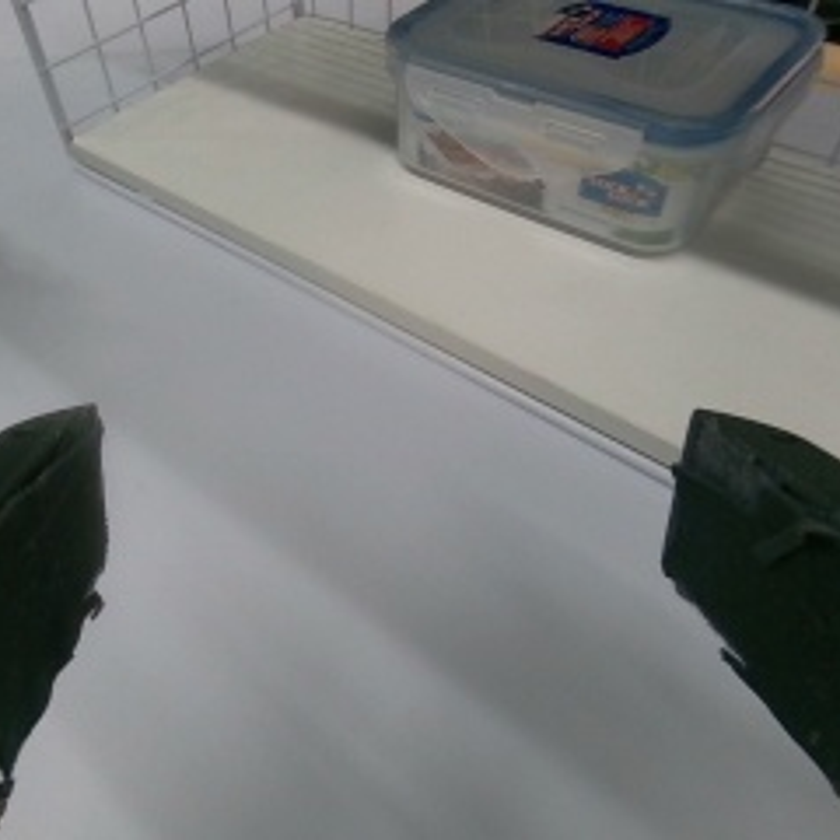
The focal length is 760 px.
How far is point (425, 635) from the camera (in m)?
0.186
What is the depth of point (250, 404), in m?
0.241
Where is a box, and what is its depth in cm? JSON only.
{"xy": [603, 113], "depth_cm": 22.2}
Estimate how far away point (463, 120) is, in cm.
25.7
